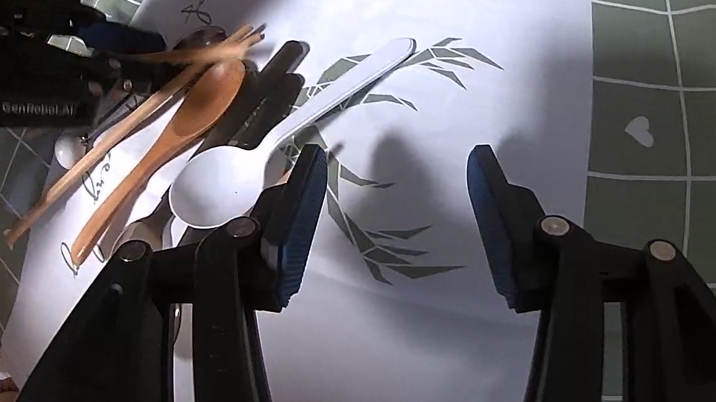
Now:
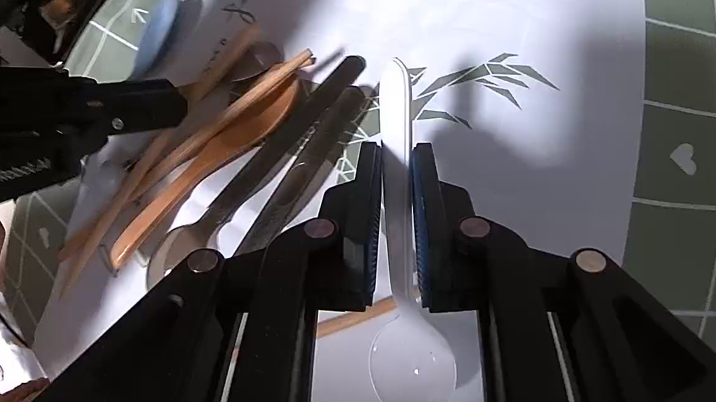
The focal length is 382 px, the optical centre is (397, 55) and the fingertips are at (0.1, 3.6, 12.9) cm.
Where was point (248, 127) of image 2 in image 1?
[198, 116]
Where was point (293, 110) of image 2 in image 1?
[238, 99]
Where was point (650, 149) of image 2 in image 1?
[602, 123]
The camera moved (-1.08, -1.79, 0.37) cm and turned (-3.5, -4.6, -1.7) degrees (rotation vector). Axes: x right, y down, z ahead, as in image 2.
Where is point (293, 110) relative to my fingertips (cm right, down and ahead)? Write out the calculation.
In image 1: (238, 99)
Lens distortion: small
Corrected for the turn = (238, 99) rotated by (3.5, 4.6, 1.7) degrees = (273, 70)
Shift in y = 70 − 110 = -40 px
Pixels from centre = 70 − 55 = 15 px
Depth = (focal length × move down − pixels from centre × move ahead) / shift = (382 × (-1.79) − 15 × 0.37) / (-40) = (-683.78 − 5.55) / (-40) = -689.33 / (-40) = 17.2 cm
Right of the camera = (x − centre x) × depth / focal length = (293 − 397) × 17.2 / 382 = -4.7 cm
Down from the camera = (y − centre y) × depth / focal length = (110 − 55) × 17.2 / 382 = 2.5 cm
Offset = (right, down, depth) − fingertips = (-4.7, 2.5, 17.2) − (0.1, 3.6, 12.9) = (-4.8, -1.1, 4.3) cm
Between the fingers? no
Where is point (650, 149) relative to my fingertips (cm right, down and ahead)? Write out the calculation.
In image 1: (602, 123)
Lens distortion: too large to triangulate
Estimated depth ≈ 13.9 cm
Right of the camera ≈ 11.3 cm
Down from the camera ≈ 4.2 cm
Offset = (right, down, depth) − fingertips = (11.3, 4.2, 13.9) − (0.1, 3.6, 12.9) = (11.2, 0.6, 1.0) cm
Between the fingers? no
